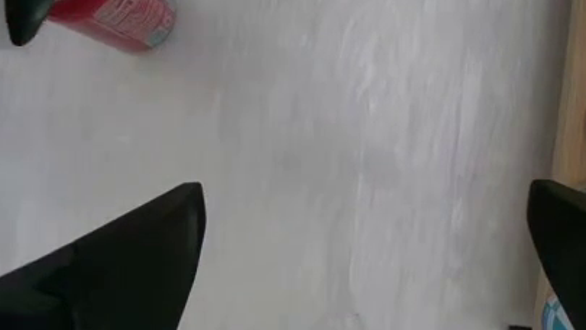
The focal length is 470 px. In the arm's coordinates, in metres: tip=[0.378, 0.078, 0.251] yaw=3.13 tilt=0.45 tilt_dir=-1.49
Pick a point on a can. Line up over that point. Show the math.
Can: at (125, 0)
Going straight down, the gripper lands at: (352, 185)
Error right in the picture ≈ -0.130 m
Error up in the picture ≈ 0.106 m
Picture right, in the arm's axes = (cos(yaw), sin(yaw)) = (cos(3.13), sin(3.13)) = (-1.000, 0.012)
Picture up, in the arm's axes = (-sin(yaw), cos(yaw)) = (-0.012, -1.000)
Move = error right × picture right + error up × picture up = -0.130 × (-1.000, 0.012) + 0.106 × (-0.012, -1.000) = (0.129, -0.108) m
Target = tip + move = (0.378, 0.078) + (0.129, -0.108) = (0.507, -0.030) m
Length of the move = √(0.129² + (-0.108)²) = 0.168 m
Already lined up (within 0.02 m)? 0.168 ≥ 0.02, so no
